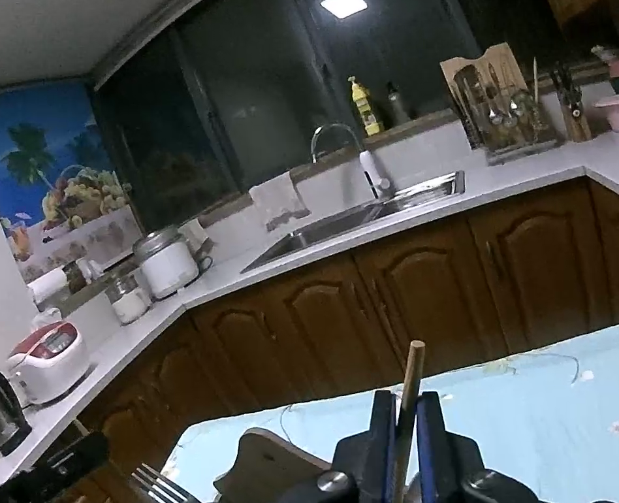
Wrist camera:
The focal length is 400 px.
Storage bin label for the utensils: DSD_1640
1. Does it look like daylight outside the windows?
No, it's dark
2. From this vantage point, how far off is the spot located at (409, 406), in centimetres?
10.7
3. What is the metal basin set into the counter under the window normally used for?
Washing dishes
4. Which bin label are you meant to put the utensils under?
The utensils go in the bin labelled DSD_1640.
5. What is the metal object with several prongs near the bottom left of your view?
A fork
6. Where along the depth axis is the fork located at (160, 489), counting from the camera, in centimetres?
20.5
